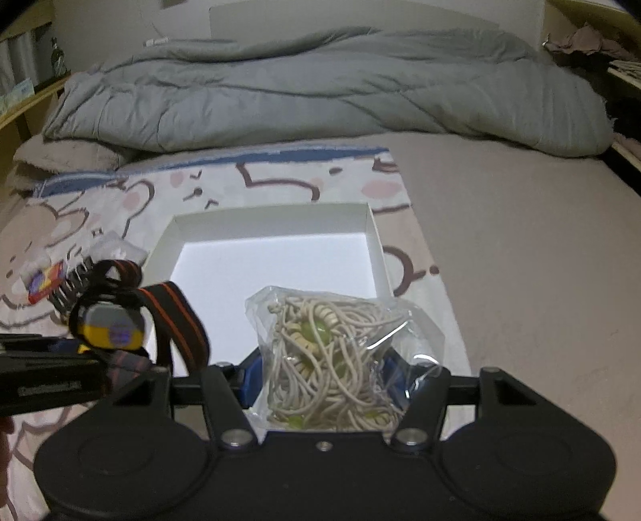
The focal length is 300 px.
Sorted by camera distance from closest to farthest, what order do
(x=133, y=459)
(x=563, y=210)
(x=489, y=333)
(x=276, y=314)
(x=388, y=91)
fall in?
(x=133, y=459)
(x=276, y=314)
(x=489, y=333)
(x=563, y=210)
(x=388, y=91)

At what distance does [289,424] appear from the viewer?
4.29 inches

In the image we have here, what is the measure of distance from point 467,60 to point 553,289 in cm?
80.3

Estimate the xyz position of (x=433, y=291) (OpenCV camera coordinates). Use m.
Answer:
(0.114, 0.016, 0.304)

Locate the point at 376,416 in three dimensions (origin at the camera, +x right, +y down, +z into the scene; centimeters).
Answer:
(1.9, 5.3, 10.5)

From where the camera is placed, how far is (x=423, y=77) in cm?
59.3

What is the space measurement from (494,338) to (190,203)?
19.60 inches

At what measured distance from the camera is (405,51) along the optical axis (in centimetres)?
70.3

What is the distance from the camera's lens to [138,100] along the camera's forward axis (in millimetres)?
579

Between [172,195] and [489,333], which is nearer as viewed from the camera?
[489,333]

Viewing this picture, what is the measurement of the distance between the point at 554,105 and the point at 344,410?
0.987 m

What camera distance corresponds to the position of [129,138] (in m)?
0.584

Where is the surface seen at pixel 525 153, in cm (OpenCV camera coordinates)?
(53.4, -33.3, 62.3)

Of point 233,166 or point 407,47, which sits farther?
point 407,47

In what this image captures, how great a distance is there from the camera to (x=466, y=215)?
446mm

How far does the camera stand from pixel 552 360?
0.265 metres

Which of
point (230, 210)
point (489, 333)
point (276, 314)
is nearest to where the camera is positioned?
point (276, 314)

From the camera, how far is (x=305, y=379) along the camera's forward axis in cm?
11.2

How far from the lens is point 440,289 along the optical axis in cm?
30.5

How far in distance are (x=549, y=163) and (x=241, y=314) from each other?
0.828 meters

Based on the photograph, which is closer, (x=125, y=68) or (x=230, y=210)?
(x=230, y=210)

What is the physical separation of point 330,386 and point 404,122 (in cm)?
70.5

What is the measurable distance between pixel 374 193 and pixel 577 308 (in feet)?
1.170
